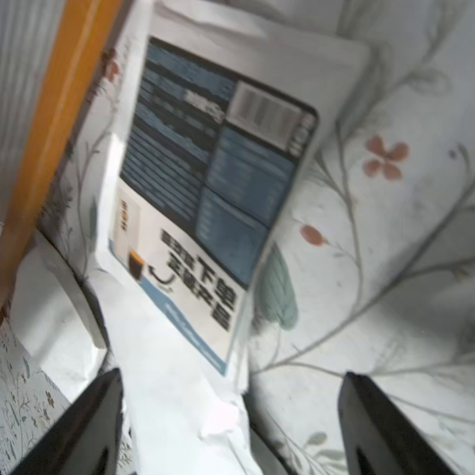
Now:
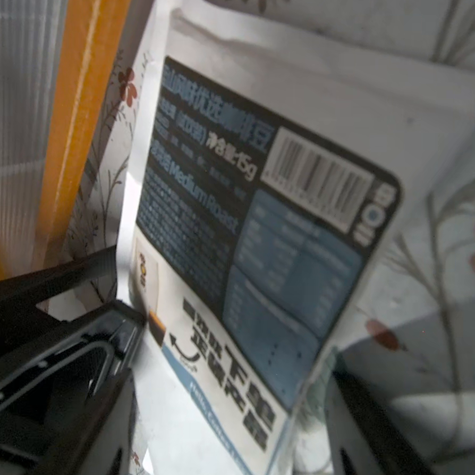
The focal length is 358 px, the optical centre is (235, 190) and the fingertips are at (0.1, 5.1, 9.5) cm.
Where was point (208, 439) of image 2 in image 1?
[180, 354]
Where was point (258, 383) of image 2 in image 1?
[224, 276]
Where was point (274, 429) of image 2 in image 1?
[236, 307]
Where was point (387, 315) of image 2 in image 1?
[314, 219]
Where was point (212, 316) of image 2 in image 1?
[186, 236]
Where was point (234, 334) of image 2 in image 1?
[204, 244]
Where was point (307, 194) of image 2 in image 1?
[259, 126]
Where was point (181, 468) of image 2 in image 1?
[155, 390]
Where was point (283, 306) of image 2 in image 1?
[242, 209]
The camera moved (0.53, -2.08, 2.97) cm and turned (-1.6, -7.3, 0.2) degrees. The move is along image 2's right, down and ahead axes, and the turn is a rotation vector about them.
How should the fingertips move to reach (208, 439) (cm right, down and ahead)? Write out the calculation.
Same point in image 1: (180, 354)
Lens distortion: small
Without the rotation = (180, 354) rotated by (1.6, 7.3, -0.2) degrees = (227, 340)
Shift in y = 340 - 439 = -99 px
Pixels from centre = 340 - 190 = 150 px
Depth = (focal length * move down - pixels from centre * move ahead) / shift = (358 * (-2.08) - 150 * 2.97) / (-99) = (-744.64 - 445.5) / (-99) = -1190.14 / (-99) = 12.0 cm
Right of the camera ~ -0.9 cm
Down from the camera ~ 7.8 cm
From the fingertips = (right, down, depth) - fingertips = (-0.9, 7.8, 12.0) - (0.1, 5.1, 9.5) = (-1.0, 2.7, 2.5) cm
Would the fingertips close on that exact spot? no
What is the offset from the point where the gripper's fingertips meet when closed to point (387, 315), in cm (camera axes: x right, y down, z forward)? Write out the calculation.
Same point in image 1: (314, 219)
Lens distortion: small
Without the rotation = (314, 219) rotated by (1.6, 7.3, -0.2) degrees = (363, 209)
Shift in y = 209 - 315 = -106 px
Pixels from centre = 209 - 190 = 19 px
Depth = (focal length * move down - pixels from centre * move ahead) / shift = (358 * (-2.08) - 19 * 2.97) / (-106) = (-744.64 - 56.43) / (-106) = -801.07 / (-106) = 7.6 cm
Right of the camera = (x - centre x) * depth / focal length = (387 - 235) * 7.6 / 358 = 3.2 cm
Down from the camera = (y - centre y) * depth / focal length = (315 - 190) * 7.6 / 358 = 2.7 cm
From the fingertips = (right, down, depth) - fingertips = (3.2, 2.7, 7.6) - (0.1, 5.1, 9.5) = (3.1, -2.4, -1.9) cm
Would the fingertips close on that exact spot? no
